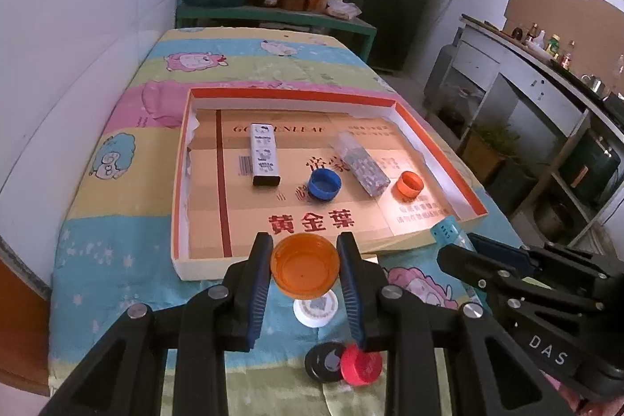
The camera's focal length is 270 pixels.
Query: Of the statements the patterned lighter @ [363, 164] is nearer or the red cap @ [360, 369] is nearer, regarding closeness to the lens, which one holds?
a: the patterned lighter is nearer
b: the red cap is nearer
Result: b: the red cap is nearer
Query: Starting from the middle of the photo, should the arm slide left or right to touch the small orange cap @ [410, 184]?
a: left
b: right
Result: b: right
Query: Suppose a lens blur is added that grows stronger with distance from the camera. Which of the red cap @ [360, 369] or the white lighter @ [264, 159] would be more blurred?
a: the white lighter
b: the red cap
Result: a: the white lighter
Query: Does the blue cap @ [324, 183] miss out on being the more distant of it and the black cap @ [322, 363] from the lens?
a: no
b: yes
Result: a: no
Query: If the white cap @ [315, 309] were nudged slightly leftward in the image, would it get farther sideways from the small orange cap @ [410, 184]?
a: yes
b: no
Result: a: yes
